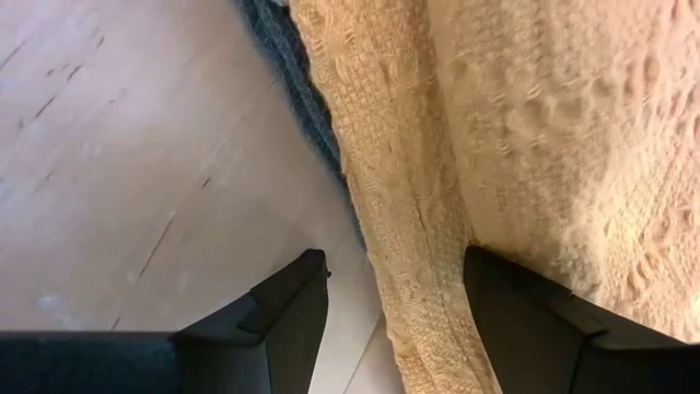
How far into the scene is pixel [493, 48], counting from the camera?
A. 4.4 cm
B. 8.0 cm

B

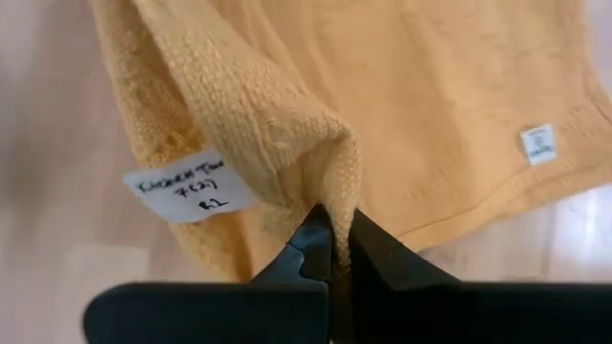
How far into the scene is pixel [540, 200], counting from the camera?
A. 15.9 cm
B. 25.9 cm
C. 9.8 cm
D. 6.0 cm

B

